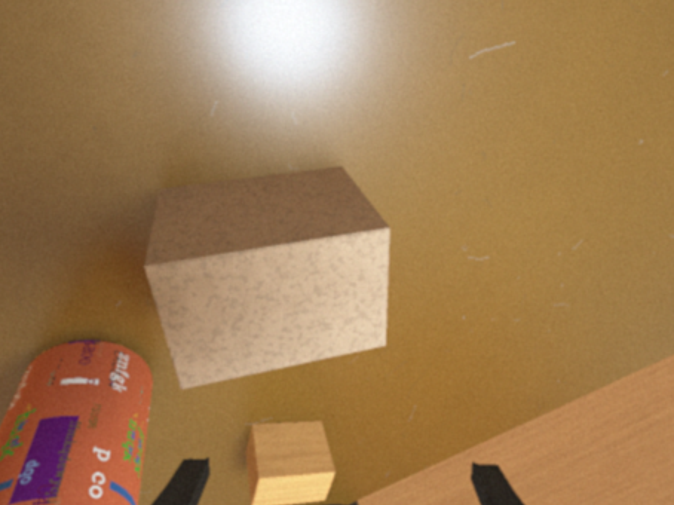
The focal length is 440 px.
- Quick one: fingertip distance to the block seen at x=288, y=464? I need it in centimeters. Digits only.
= 19.7
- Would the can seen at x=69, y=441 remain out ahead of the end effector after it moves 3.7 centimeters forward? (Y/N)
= Y
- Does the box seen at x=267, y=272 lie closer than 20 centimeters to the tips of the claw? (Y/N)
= Y
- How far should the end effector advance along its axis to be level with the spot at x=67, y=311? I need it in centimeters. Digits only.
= 11.7
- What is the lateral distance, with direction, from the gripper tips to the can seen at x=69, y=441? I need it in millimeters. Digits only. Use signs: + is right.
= -115
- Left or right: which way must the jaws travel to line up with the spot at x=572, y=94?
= right
